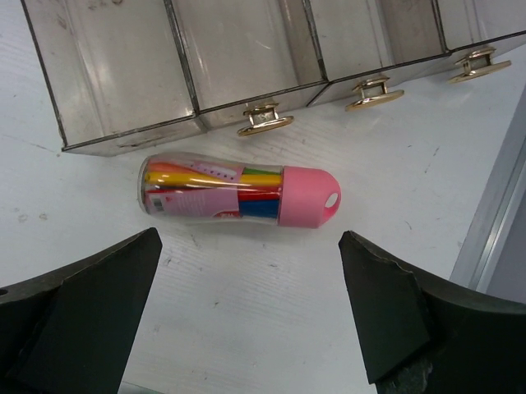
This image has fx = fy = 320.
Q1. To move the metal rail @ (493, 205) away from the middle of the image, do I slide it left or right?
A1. Right

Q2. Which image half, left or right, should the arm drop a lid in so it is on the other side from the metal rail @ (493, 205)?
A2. Left

